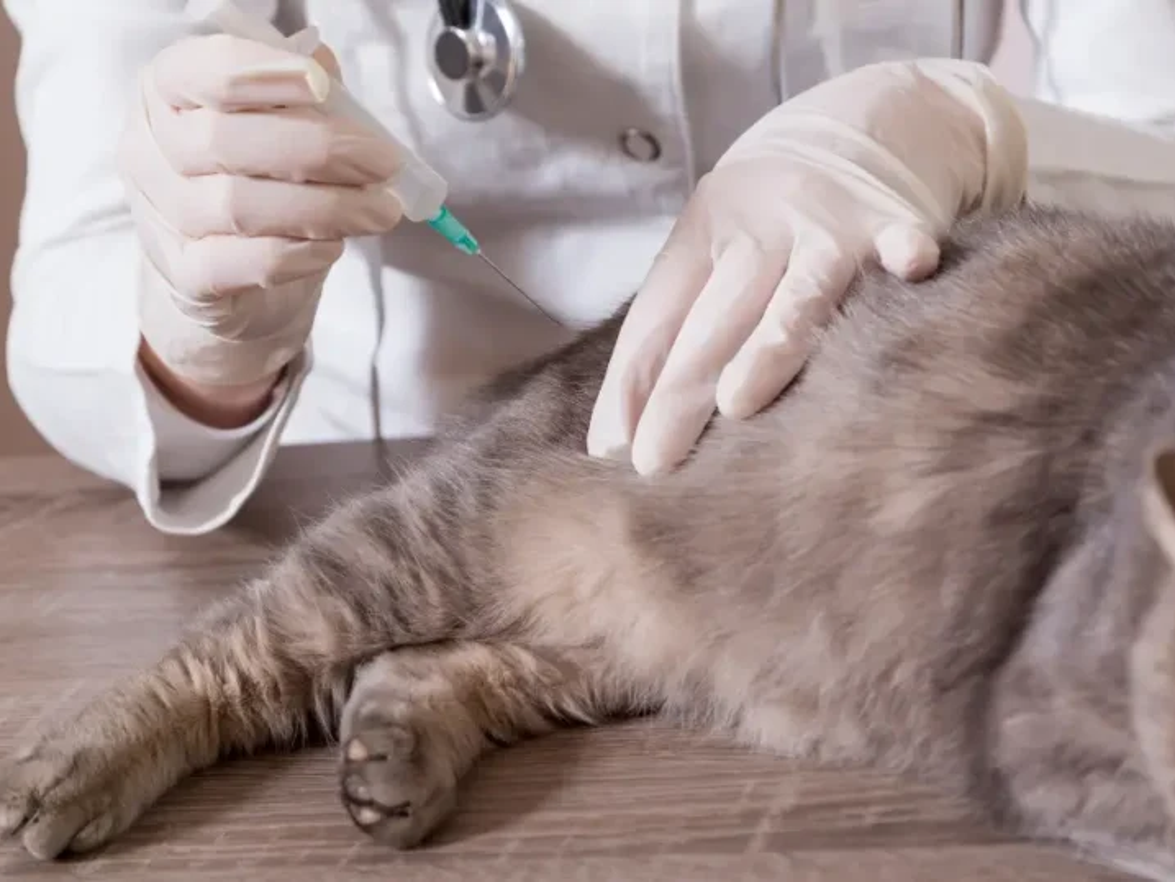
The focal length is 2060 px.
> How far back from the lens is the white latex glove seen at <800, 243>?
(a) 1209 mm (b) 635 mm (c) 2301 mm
(b) 635 mm
